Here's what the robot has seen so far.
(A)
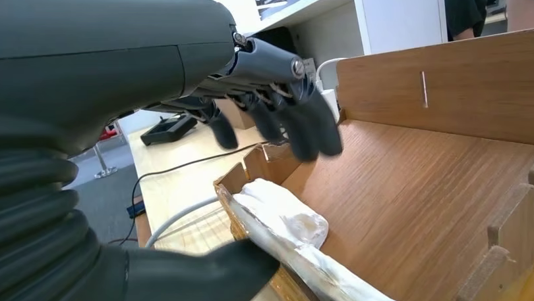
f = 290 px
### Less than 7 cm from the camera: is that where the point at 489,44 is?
no

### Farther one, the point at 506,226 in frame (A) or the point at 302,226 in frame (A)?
the point at 302,226 in frame (A)

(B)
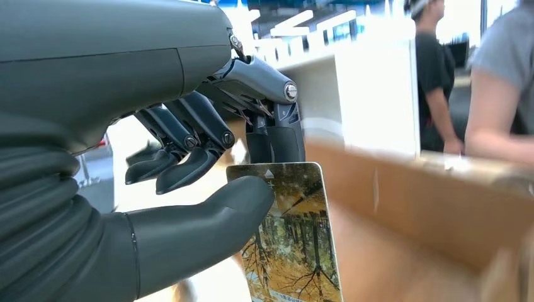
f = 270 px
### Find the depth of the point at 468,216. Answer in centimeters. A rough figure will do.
16 cm

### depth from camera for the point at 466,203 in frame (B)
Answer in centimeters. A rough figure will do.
16 cm

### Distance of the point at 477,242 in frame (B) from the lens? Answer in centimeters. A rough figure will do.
16 cm

